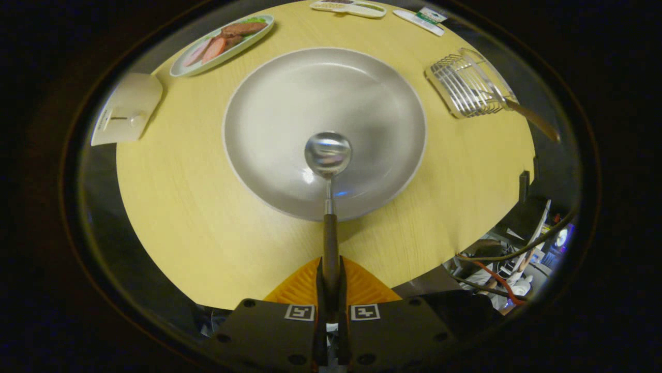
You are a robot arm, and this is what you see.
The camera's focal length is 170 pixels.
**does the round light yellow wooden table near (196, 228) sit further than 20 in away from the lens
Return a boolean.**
false

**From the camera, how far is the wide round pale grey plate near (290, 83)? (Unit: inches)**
About 5.8 in.

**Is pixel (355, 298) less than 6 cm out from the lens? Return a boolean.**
false

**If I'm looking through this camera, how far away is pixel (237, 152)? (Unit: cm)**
Somewhere near 14.9 cm.

